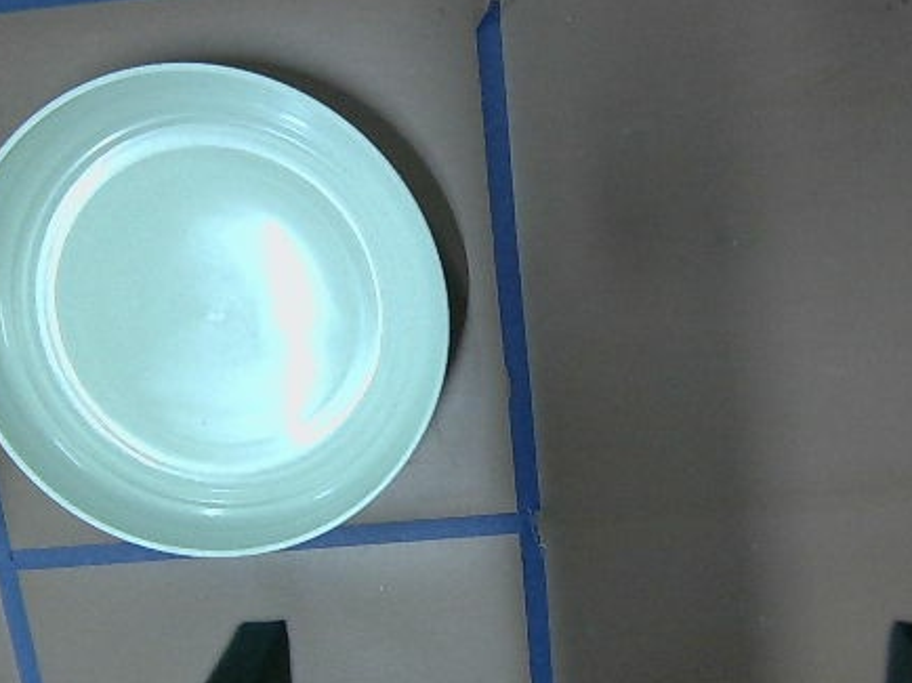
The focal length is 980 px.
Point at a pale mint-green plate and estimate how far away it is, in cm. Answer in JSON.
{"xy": [202, 307], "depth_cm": 41.0}
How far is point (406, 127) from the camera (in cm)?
39.6
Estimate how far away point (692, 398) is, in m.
0.42
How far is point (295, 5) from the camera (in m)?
0.39
